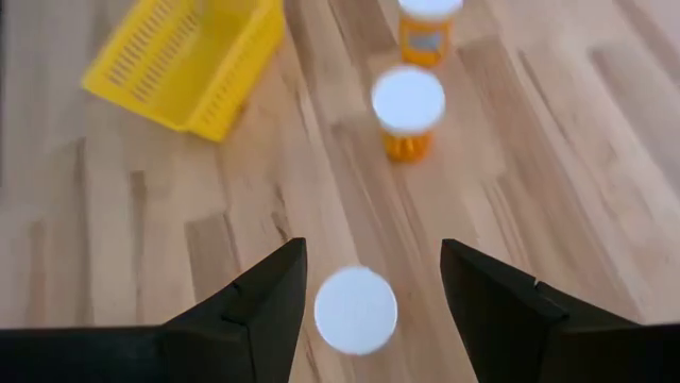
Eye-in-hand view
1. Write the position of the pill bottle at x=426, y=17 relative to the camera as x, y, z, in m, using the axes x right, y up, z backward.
(0.054, 0.118, -0.232)
